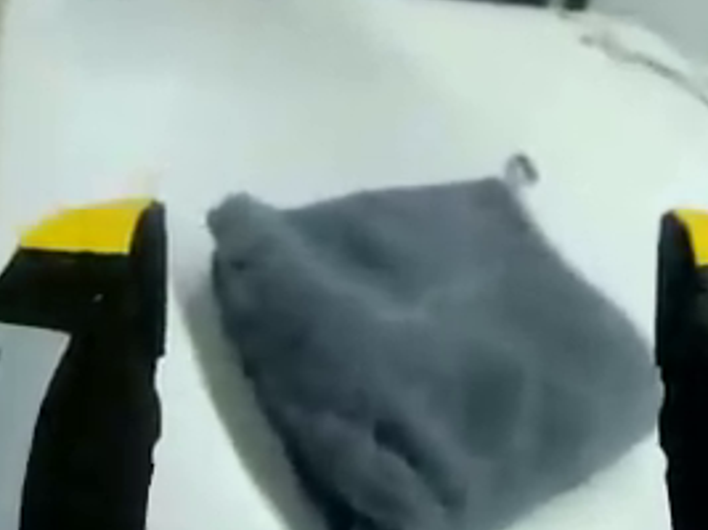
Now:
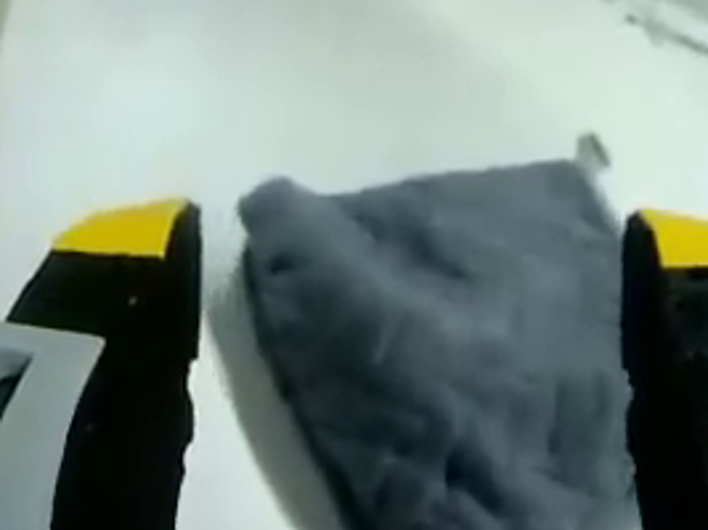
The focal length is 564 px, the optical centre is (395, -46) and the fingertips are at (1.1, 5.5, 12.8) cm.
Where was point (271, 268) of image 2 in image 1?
[235, 270]
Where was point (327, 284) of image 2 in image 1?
[281, 281]
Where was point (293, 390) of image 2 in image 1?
[254, 371]
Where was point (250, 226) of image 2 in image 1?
[217, 235]
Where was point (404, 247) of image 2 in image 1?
[349, 252]
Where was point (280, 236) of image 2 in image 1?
[243, 243]
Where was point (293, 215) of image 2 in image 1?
[254, 226]
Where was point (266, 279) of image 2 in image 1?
[231, 280]
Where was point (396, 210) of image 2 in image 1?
[343, 221]
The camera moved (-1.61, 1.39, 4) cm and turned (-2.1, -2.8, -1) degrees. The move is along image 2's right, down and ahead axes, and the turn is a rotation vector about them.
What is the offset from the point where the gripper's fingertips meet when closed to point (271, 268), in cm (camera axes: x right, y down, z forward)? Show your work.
Match in image 1: (235, 270)
Lens distortion: too large to triangulate
Estimated depth ≈ 17.3 cm
Right of the camera ≈ -4.4 cm
Down from the camera ≈ 11.1 cm
From the fingertips = (right, down, depth) − fingertips = (-4.4, 11.1, 17.3) − (1.1, 5.5, 12.8) = (-5.5, 5.6, 4.5) cm
Between the fingers? no
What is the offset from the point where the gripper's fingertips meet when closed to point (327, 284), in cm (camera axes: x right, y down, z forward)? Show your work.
Match in image 1: (281, 281)
Lens distortion: too large to triangulate
Estimated depth ≈ 16.4 cm
Right of the camera ≈ -2.3 cm
Down from the camera ≈ 11.1 cm
From the fingertips = (right, down, depth) − fingertips = (-2.3, 11.1, 16.4) − (1.1, 5.5, 12.8) = (-3.4, 5.6, 3.6) cm
Between the fingers? no
